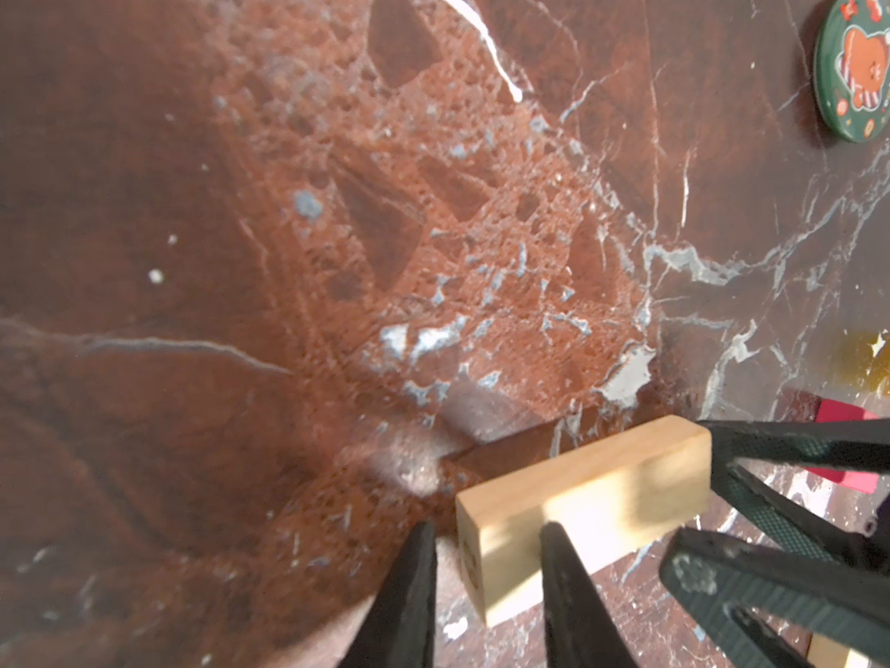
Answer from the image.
Is less or more of the green round badge found on the photo's left half than on its right half? -> Less
To line up the gripper with the green round badge, which way, left or right, should the green round badge be moved in the camera's view? -> Left
